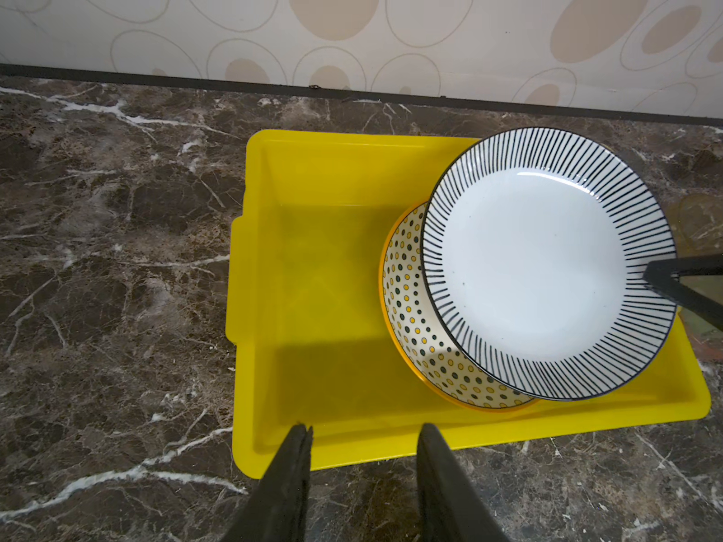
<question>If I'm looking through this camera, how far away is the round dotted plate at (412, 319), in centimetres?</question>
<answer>Roughly 28.5 cm from the viewpoint.</answer>
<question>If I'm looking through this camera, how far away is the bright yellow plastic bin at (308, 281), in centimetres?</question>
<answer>Roughly 32.0 cm from the viewpoint.</answer>
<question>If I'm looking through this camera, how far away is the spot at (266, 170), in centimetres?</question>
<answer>Roughly 27.0 cm from the viewpoint.</answer>
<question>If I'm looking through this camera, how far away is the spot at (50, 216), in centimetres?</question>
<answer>Roughly 30.9 cm from the viewpoint.</answer>
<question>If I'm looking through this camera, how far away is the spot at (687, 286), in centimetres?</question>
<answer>Roughly 22.1 cm from the viewpoint.</answer>
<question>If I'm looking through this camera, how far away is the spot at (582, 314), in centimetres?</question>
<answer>Roughly 25.0 cm from the viewpoint.</answer>
